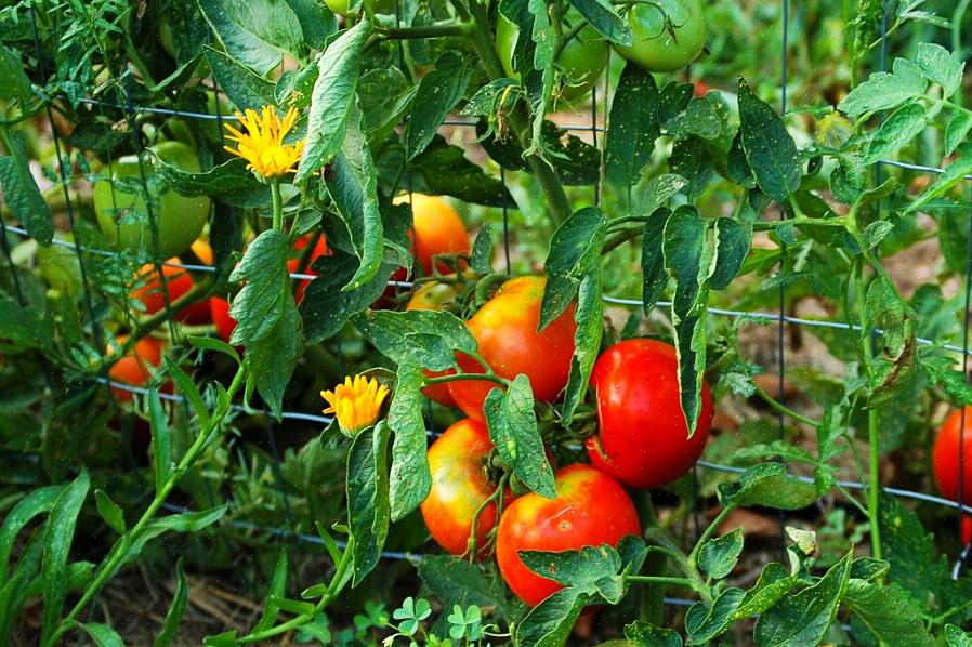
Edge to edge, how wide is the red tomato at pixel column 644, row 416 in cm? about 7.6 cm
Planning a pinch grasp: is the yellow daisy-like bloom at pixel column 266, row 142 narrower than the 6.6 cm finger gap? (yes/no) yes
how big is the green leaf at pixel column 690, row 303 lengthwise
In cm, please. about 11.0 cm
